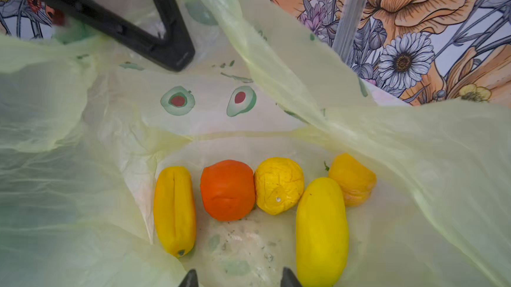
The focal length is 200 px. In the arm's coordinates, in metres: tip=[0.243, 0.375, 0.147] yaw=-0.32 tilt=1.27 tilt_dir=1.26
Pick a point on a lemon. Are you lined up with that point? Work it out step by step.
Lemon: pixel (279, 185)
Spot straight below the gripper: below the picture
Error right in the picture ≈ 0.047 m
Error up in the picture ≈ 0.122 m
Picture right, in the arm's axes = (cos(yaw), sin(yaw)) = (cos(-0.32), sin(-0.32)) = (0.949, -0.315)
Picture up, in the arm's axes = (-sin(yaw), cos(yaw)) = (0.315, 0.949)
Move = error right * picture right + error up * picture up = 0.047 * (0.949, -0.315) + 0.122 * (0.315, 0.949) = (0.083, 0.101) m
New position = tip + move = (0.243, 0.375) + (0.083, 0.101) = (0.326, 0.476) m
Length of the move = sqrt(0.083^2 + 0.101^2) = 0.131 m
Lined up (within 0.02 m)? 0.131 >= 0.02, so no
